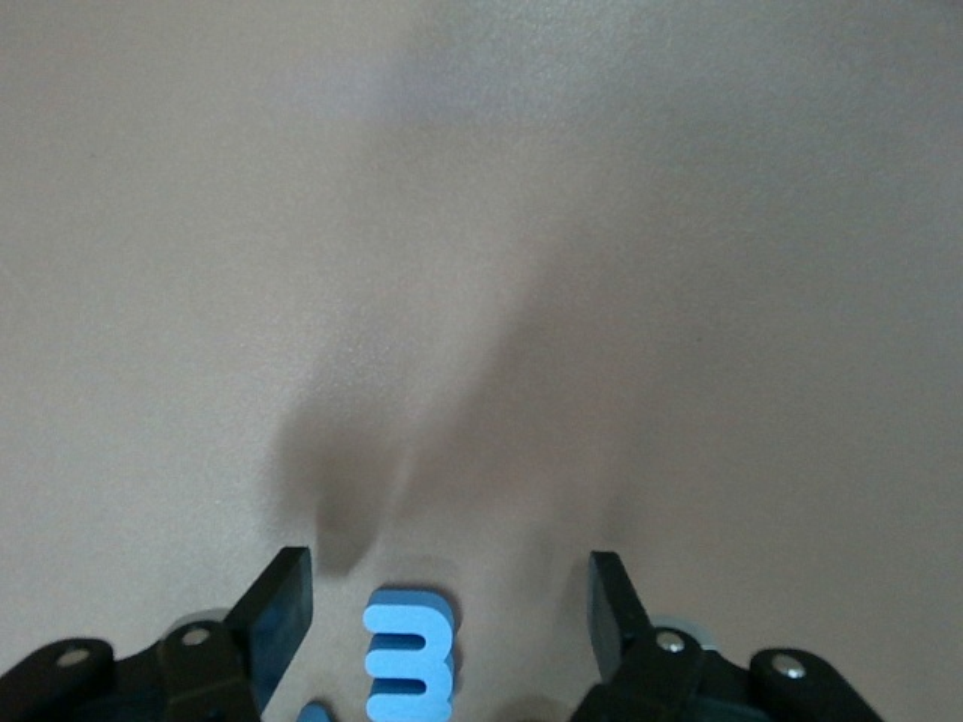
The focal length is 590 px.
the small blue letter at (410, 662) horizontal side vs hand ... Left
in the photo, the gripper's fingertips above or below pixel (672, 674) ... Above
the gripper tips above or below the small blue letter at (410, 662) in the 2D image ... Above
